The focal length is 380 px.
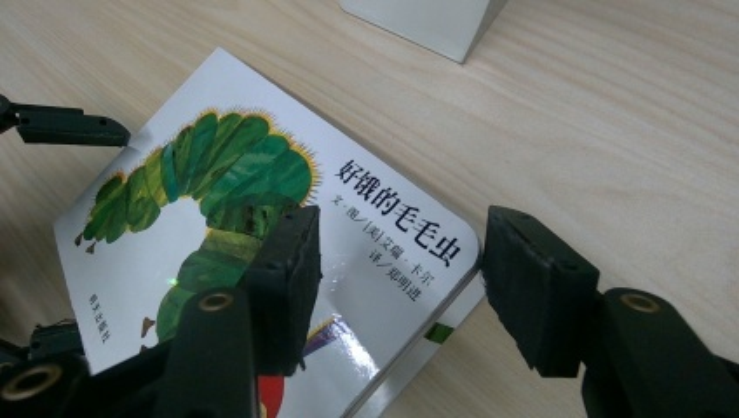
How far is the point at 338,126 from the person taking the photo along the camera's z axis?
19.6 centimetres

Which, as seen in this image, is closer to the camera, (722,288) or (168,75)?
(722,288)

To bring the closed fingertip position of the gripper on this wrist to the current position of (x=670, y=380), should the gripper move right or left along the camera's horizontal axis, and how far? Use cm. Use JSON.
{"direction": "right", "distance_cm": 3.2}

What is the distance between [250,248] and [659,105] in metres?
0.198

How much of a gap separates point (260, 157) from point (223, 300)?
134mm

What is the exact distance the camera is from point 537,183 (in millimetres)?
170

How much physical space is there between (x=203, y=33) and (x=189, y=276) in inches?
5.82

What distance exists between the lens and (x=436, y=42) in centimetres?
19.6

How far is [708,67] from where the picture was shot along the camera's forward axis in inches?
6.62

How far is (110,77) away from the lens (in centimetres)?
23.6

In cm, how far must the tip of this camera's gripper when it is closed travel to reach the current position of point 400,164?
7.8

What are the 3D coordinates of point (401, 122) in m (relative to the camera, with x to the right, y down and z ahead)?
(0.016, -0.043, 0.190)

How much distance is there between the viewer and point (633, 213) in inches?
6.27

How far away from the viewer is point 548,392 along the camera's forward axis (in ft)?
0.489

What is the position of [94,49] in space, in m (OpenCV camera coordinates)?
(-0.178, -0.104, 0.245)

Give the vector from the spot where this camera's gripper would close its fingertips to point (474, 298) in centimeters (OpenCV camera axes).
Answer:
(3.7, 3.2, 5.1)

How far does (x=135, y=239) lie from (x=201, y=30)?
0.132 m

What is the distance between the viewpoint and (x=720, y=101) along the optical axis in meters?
0.164

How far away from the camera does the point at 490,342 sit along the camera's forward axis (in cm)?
15.8

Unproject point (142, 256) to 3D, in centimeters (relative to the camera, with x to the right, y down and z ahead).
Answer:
(-11.5, 2.5, 19.2)

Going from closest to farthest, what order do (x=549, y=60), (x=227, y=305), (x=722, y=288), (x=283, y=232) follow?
(x=227, y=305), (x=283, y=232), (x=722, y=288), (x=549, y=60)

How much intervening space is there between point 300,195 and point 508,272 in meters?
0.114

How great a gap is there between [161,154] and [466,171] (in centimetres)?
16.4

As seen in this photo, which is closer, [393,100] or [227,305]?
[227,305]

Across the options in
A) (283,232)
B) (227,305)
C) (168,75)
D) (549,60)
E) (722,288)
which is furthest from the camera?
(168,75)

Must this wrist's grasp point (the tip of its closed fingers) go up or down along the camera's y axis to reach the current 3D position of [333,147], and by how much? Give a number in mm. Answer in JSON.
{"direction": "up", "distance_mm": 36}

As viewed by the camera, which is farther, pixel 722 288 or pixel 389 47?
pixel 389 47
